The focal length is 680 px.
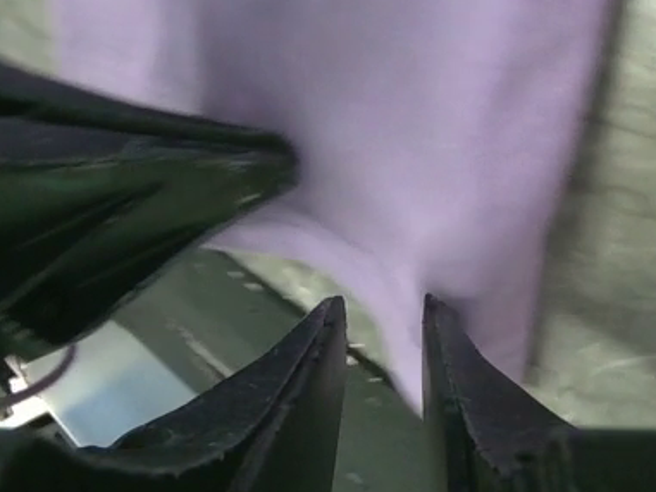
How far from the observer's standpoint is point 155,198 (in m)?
0.18

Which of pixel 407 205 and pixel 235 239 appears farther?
pixel 235 239

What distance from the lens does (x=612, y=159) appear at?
0.393ft

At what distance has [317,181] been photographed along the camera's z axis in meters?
0.19

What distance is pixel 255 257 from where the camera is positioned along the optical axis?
25.6 centimetres

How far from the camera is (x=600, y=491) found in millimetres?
31

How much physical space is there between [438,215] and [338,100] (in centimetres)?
4.0

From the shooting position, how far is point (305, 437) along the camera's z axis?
10.4 cm

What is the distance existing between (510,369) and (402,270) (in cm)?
3.7

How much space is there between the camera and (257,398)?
0.299ft

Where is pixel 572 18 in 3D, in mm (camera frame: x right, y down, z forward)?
(41, -39, 110)

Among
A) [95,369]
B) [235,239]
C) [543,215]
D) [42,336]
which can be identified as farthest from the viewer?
[95,369]

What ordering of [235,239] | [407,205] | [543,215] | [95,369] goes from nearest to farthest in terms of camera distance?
1. [543,215]
2. [407,205]
3. [235,239]
4. [95,369]

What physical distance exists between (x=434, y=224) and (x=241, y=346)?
0.534 feet

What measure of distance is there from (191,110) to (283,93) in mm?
55

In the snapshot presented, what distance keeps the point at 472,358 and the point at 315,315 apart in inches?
1.50

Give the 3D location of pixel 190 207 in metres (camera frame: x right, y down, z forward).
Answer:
(-0.036, -0.010, 0.184)

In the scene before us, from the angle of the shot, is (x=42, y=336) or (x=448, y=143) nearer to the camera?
(x=448, y=143)

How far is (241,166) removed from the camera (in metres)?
0.18

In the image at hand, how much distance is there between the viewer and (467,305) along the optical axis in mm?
158

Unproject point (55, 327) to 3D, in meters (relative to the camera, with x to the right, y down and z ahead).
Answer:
(-0.071, 0.022, 0.188)

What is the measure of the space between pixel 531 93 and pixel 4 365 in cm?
14.8
